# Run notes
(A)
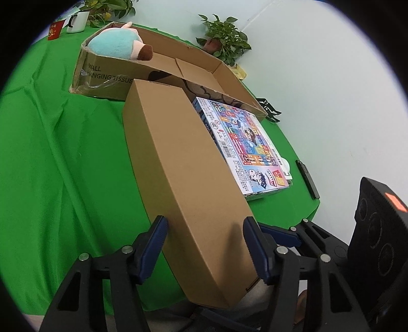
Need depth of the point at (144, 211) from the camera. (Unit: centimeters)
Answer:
15.3 cm
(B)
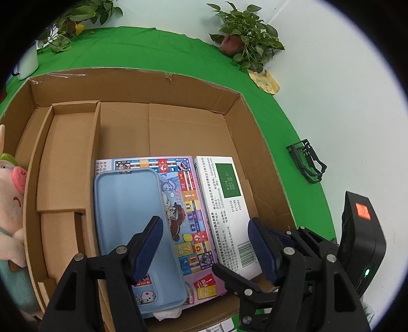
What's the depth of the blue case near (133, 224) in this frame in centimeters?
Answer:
14.2 cm
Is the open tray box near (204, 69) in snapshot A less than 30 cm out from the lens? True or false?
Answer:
false
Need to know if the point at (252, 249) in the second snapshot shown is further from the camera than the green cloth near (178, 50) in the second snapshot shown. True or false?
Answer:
false
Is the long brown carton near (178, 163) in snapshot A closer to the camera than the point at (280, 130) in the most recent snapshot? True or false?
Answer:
true
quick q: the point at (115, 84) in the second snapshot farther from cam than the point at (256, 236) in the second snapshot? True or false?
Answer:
true
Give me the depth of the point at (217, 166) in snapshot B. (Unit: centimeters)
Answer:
21.8 cm
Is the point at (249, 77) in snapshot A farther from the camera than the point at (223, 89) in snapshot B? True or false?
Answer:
true
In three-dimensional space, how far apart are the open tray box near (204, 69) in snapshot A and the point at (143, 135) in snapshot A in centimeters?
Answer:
53.8 cm
